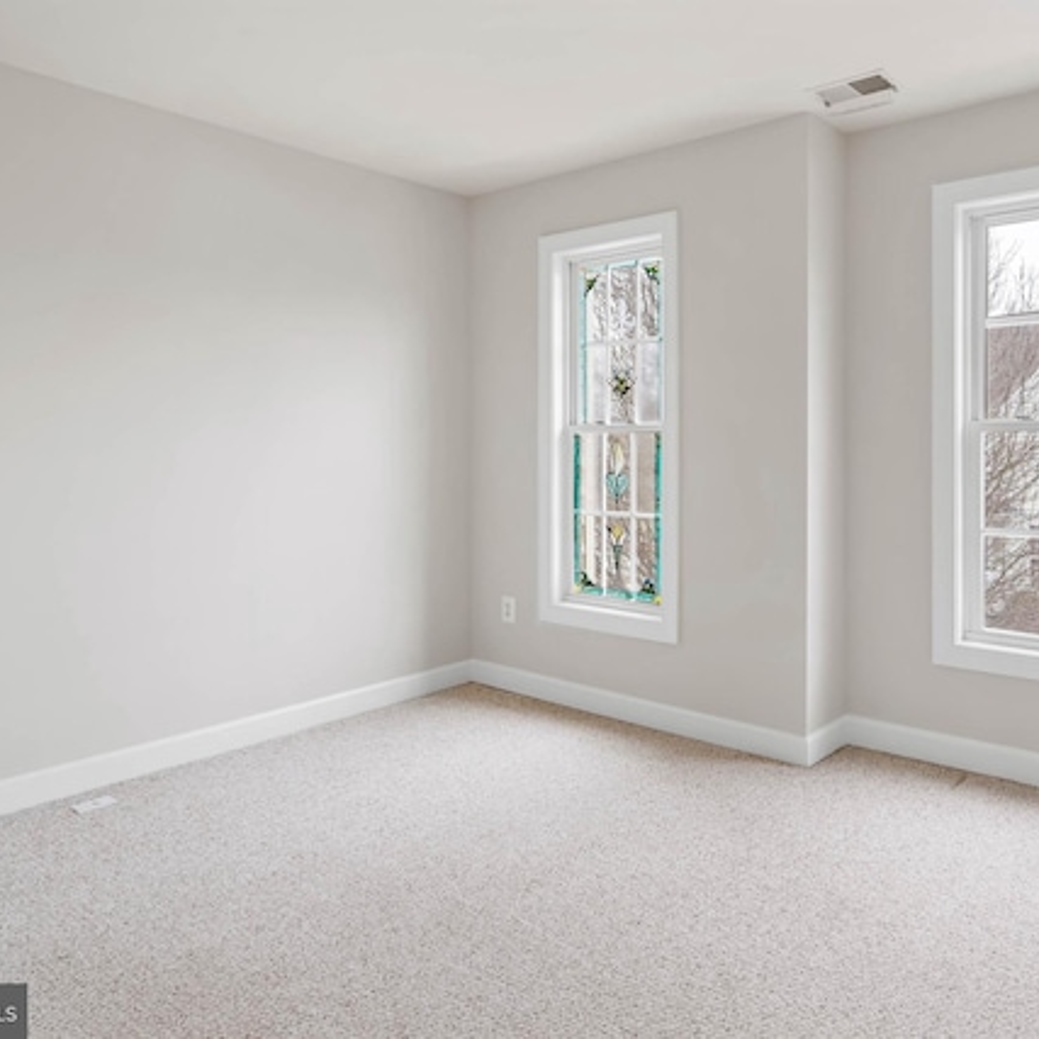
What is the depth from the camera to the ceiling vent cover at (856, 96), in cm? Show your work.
Opposite edges: (819, 104), (894, 83)
Physical size parallel to the image plane ≈ 27.6 cm
Size in the image = √((894 − 819)² + (104 − 83)²) = 78 px
Focal length ≈ 920 px
Depth = focal length × physical size / size in the image = 920 × 27.6 / 78 = 325.5 cm
